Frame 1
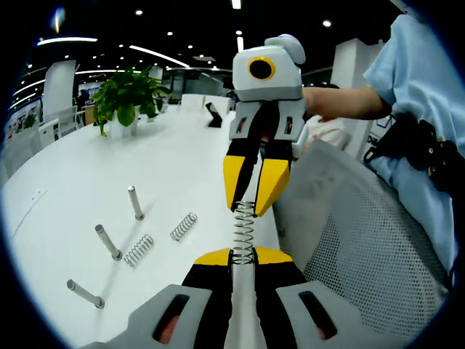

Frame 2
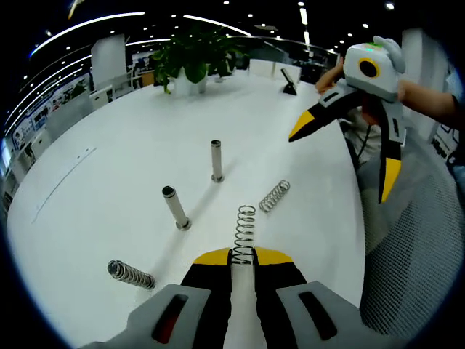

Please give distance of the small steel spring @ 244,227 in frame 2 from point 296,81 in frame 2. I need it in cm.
136.1
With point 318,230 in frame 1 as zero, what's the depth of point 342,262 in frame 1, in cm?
-6.8
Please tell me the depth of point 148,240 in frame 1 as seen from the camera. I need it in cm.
17.9
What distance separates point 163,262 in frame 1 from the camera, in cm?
16.0
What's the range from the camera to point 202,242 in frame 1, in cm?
20.3
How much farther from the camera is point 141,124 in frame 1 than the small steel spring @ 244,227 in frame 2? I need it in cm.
54.5
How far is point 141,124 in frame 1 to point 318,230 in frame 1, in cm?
91.6
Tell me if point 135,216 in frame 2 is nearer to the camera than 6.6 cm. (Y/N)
N.
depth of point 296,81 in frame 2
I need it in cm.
108.2
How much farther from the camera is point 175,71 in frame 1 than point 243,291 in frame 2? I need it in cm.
443.5
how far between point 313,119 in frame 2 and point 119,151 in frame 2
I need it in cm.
36.5
